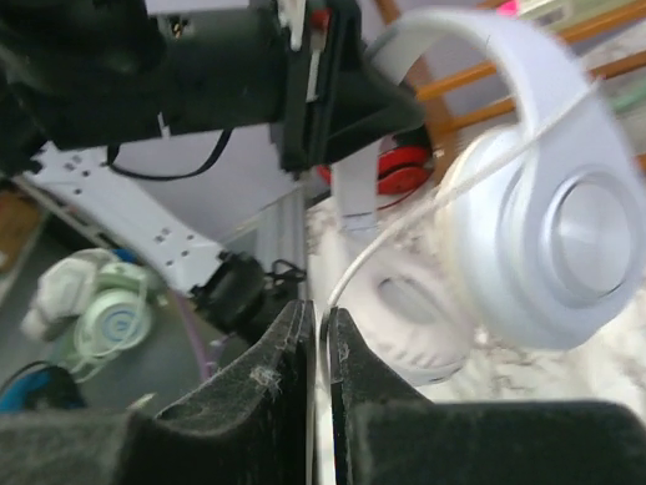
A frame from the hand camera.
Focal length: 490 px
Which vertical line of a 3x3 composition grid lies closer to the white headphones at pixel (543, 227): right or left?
right
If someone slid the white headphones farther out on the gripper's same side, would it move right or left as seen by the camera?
right
